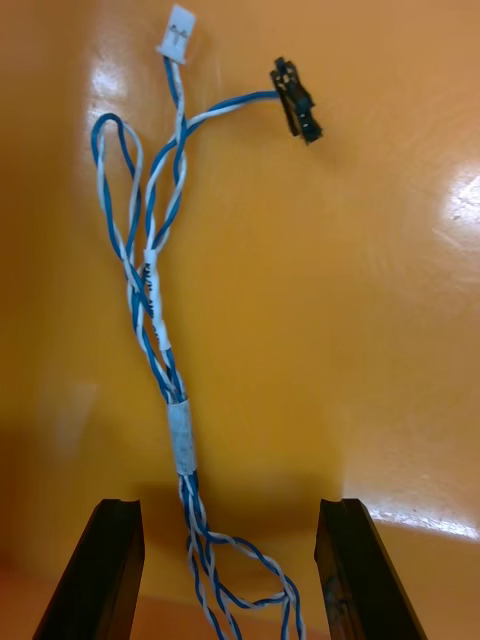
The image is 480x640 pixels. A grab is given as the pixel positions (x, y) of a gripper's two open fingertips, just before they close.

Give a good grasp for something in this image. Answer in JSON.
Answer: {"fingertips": [[225, 139], [355, 84]]}

